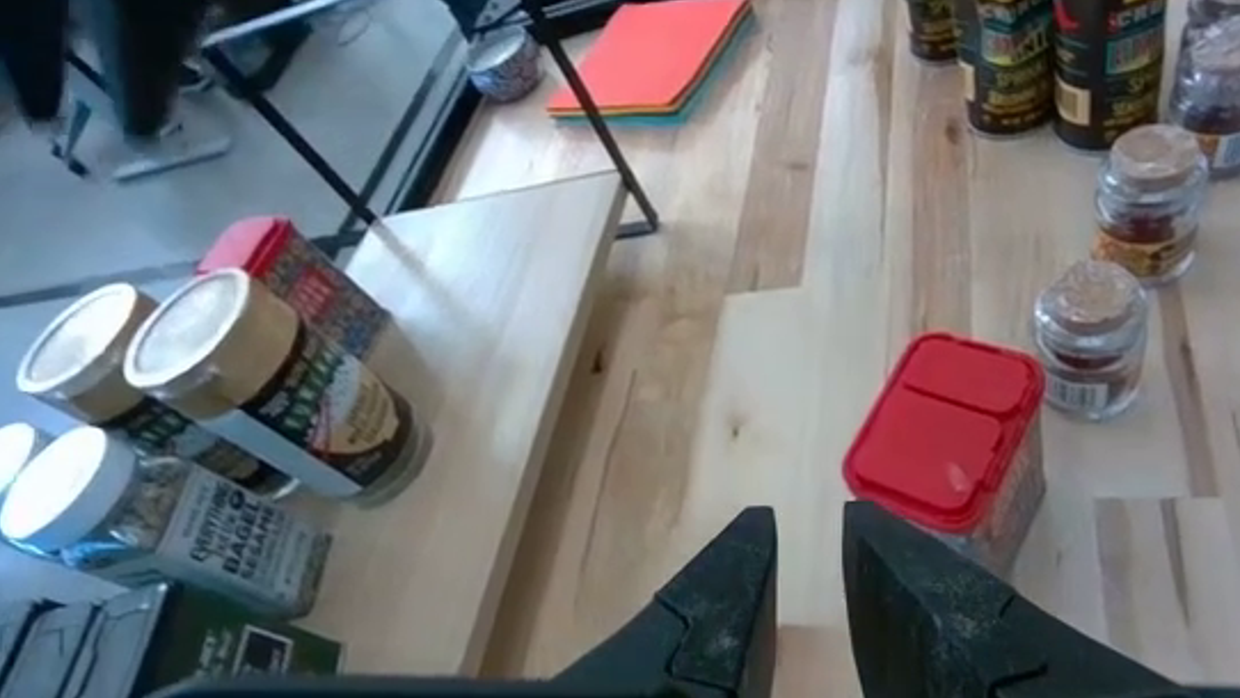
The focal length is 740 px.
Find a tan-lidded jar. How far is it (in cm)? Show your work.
Pixel: (227, 358)
Edges: (250, 448), (318, 334)
Span in pixels = √((318 - 250)² + (448 - 334)²) = 133 px
True span ≈ 5.3 cm
Distance from the camera = focal length · true span / span in pixels = 740 · 5.3 / 133 = 29.5 cm
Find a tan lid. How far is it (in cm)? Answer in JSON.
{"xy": [1156, 156], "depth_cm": 29.0}
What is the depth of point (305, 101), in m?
3.01
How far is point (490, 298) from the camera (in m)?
0.41
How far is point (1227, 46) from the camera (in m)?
0.31
